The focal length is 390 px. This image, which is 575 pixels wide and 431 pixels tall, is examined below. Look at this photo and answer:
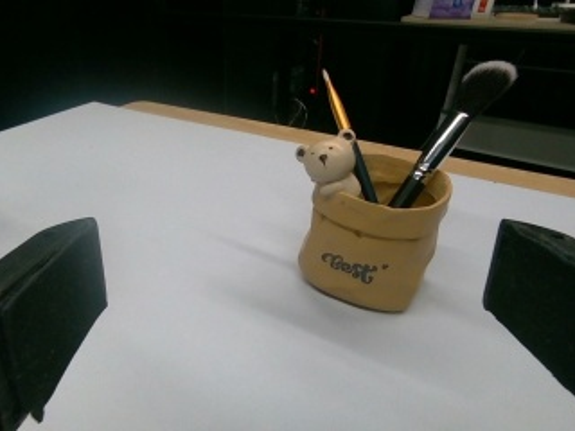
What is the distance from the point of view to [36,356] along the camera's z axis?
0.204 feet

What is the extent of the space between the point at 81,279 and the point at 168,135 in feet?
1.507

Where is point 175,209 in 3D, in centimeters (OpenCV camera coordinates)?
(-10.3, -0.6, 35.0)

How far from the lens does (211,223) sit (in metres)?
0.332

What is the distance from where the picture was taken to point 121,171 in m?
0.414

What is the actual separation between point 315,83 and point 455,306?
77.16 inches

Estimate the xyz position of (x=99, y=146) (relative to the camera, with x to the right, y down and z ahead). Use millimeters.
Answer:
(-235, -87, 471)

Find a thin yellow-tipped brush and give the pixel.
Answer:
(340, 117)

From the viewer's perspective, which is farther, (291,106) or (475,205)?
(291,106)

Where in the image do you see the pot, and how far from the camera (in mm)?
(372, 246), 220 mm

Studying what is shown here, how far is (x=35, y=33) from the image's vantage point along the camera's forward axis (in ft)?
3.741

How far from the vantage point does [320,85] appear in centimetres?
207.1

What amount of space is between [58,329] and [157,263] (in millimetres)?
224

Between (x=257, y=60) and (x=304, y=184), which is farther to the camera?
(x=257, y=60)

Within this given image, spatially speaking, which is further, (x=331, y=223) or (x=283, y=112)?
(x=283, y=112)

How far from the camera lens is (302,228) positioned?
1.076ft

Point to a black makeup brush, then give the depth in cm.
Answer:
(457, 112), 23.3 cm

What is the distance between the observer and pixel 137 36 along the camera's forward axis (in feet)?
4.826

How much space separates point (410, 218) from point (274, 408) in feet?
0.387

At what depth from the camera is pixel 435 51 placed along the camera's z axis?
1558mm
